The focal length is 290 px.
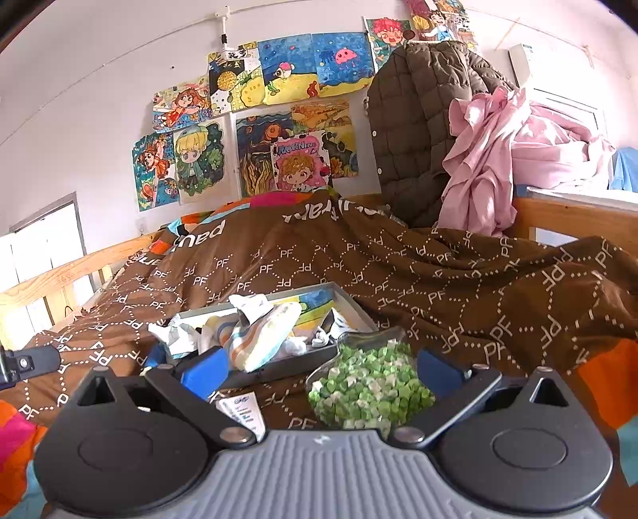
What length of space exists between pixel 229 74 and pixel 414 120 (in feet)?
2.977

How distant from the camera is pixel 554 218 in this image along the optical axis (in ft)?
1.291

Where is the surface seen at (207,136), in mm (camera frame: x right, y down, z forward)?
(-531, -650, 1177)

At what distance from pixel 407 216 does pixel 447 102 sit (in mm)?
375

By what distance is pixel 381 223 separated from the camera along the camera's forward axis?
0.719 metres

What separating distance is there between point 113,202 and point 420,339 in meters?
1.578

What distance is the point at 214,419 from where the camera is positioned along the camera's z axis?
0.061m

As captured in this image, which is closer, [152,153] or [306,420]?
[306,420]

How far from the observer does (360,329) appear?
475mm

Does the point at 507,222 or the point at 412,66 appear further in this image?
the point at 412,66

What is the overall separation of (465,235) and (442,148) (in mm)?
331

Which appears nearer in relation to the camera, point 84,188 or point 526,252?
point 526,252

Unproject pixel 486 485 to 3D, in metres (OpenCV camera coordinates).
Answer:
(0.029, 0.037, 0.037)

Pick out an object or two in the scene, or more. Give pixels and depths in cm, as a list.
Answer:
- tray (351,304): 53.9 cm
- white card (243,411): 30.6 cm

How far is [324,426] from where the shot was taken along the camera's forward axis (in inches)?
12.04

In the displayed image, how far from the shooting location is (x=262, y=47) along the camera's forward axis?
105.9cm

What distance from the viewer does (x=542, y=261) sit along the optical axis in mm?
315

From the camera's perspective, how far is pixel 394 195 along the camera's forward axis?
91.2cm
